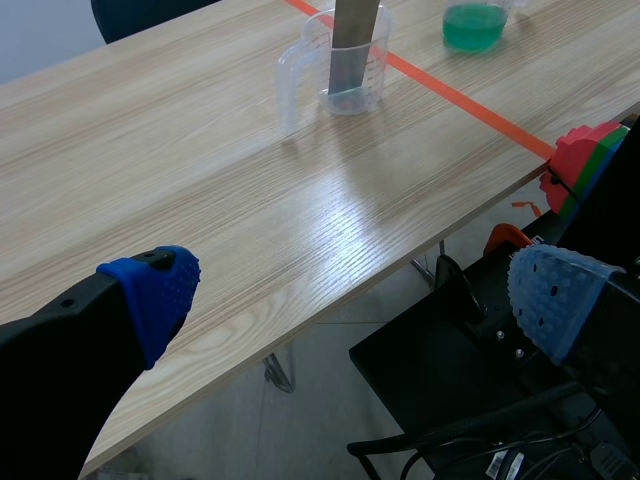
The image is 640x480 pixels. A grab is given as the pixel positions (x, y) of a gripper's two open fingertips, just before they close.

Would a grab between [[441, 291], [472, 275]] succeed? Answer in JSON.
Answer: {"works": true}

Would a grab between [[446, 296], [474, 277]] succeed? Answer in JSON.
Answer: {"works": true}

